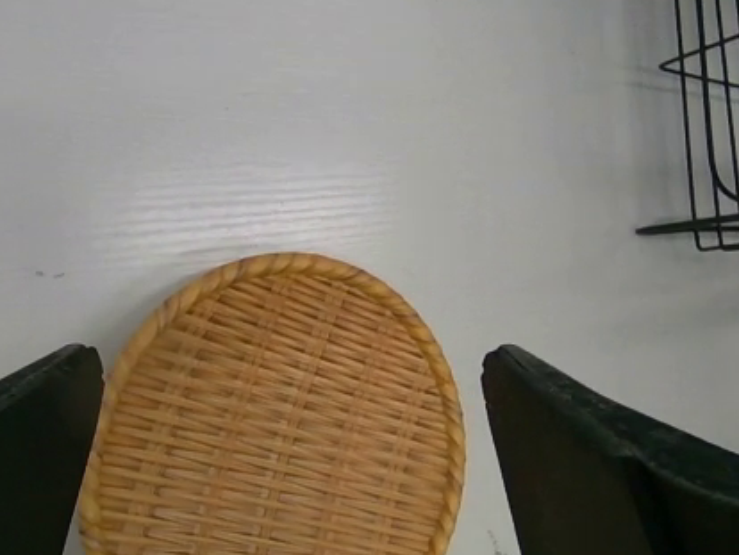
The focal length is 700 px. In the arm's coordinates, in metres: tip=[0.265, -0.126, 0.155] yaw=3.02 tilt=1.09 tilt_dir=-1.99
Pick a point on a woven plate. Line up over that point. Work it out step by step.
Woven plate: pixel (272, 489)
Spot straight below the gripper: (143, 357)
Gap right in the picture ≈ 0.058 m
Gap up in the picture ≈ -0.054 m
Picture right, in the arm's axes = (cos(yaw), sin(yaw)) = (cos(3.02), sin(3.02)) = (-0.993, 0.121)
Picture up, in the arm's axes = (-sin(yaw), cos(yaw)) = (-0.121, -0.993)
Move = gap right × picture right + gap up × picture up = 0.058 × (-0.993, 0.121) + (-0.054) × (-0.121, -0.993) = (-0.051, 0.061) m
Target = tip + move = (0.265, -0.126) + (-0.051, 0.061) = (0.214, -0.065) m
Length of the move = √((-0.051)² + 0.061²) = 0.080 m
Lined up before the move (within 0.02 m)? 0.080 ≥ 0.02, so no
